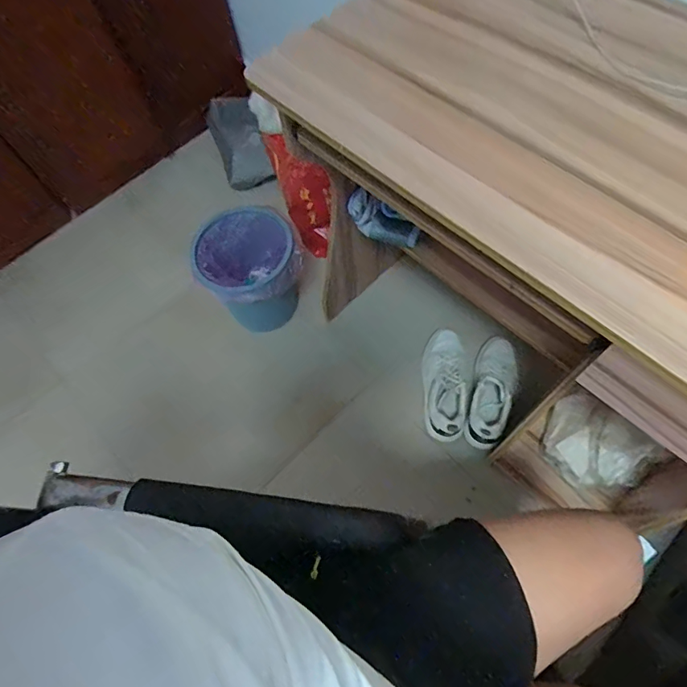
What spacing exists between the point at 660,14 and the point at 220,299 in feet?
2.921

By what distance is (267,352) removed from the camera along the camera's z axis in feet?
3.935

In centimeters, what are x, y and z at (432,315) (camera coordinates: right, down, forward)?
(24.0, -7.5, 123.2)

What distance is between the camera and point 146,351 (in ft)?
3.951

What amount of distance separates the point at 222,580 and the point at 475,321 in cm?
108.5

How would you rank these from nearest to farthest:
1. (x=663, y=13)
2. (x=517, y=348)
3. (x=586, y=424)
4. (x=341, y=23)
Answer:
(x=663, y=13), (x=341, y=23), (x=586, y=424), (x=517, y=348)

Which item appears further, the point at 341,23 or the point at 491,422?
the point at 491,422

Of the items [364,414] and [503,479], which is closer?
[503,479]

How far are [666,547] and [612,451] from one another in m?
0.283

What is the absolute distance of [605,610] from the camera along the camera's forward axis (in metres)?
0.503

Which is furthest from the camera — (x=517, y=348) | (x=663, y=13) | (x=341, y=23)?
(x=517, y=348)

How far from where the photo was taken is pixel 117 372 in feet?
3.958

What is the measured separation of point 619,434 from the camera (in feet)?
3.021

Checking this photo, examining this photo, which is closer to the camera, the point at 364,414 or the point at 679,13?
the point at 679,13

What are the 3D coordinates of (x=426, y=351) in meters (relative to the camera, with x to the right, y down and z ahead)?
(0.220, 0.022, 1.206)

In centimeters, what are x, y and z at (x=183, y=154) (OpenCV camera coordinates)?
(-58.5, -69.4, 167.4)

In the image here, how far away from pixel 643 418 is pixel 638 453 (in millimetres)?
479

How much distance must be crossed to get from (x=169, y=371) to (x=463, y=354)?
75.7 centimetres

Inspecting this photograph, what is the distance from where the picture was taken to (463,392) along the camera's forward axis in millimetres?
1086

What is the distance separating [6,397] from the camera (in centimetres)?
119.7

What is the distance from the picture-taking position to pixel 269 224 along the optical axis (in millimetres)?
1161

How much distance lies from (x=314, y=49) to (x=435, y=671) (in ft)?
2.849

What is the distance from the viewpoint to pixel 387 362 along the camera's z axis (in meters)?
1.230
